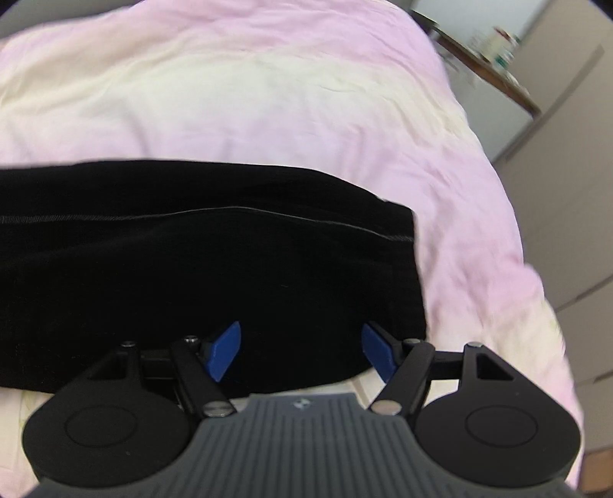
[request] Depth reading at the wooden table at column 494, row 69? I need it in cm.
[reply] 73.6
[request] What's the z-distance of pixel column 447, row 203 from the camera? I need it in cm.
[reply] 33.3
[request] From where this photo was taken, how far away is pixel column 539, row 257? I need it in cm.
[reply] 103.0
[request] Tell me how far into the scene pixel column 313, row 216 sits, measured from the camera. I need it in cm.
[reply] 24.4
